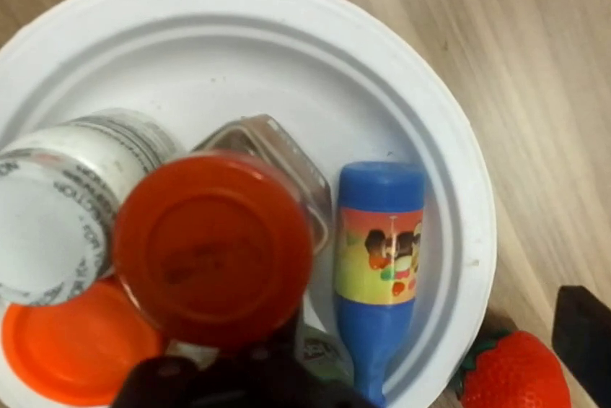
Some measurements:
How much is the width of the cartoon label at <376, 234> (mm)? 31 mm
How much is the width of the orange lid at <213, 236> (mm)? 45 mm
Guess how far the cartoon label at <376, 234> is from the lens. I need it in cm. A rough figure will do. 19 cm
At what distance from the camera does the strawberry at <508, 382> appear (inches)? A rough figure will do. 9 in
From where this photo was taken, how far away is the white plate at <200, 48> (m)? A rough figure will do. 0.19 m
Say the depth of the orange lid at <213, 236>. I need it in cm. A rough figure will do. 12 cm
